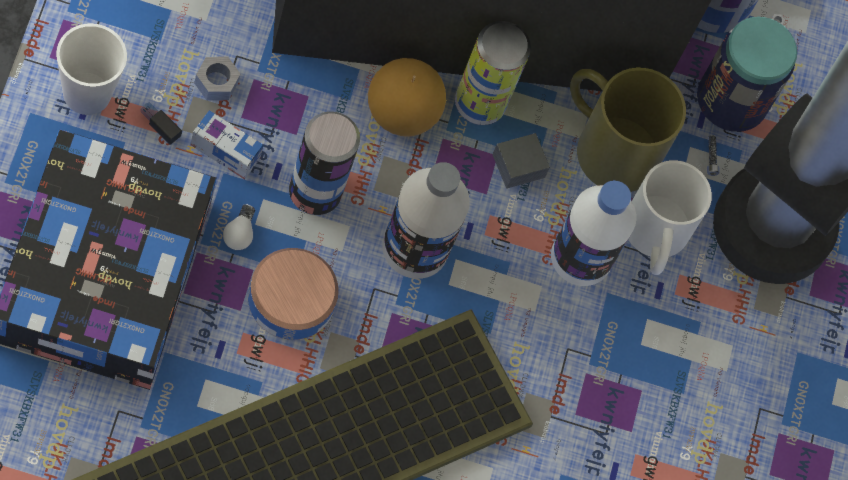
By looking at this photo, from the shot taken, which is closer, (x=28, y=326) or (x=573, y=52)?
(x=28, y=326)

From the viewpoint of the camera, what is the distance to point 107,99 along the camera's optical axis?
2.771 m

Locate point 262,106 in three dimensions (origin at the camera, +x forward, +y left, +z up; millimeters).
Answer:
(2827, 161, 133)

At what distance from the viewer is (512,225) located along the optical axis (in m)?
2.821

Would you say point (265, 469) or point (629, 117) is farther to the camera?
point (629, 117)

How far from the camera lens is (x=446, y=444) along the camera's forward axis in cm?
269.9

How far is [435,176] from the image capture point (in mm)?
2639

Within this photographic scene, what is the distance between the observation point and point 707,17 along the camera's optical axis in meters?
2.915

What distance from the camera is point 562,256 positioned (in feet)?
9.114

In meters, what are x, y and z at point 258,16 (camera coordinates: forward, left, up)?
(2.866, 0.168, 0.227)

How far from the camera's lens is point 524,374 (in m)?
2.760

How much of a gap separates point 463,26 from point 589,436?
42.1 cm

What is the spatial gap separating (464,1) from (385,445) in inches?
17.14

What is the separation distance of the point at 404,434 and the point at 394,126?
313 millimetres

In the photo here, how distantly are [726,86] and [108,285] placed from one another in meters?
0.653

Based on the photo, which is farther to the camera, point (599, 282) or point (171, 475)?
point (599, 282)

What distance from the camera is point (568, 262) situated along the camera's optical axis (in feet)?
9.101
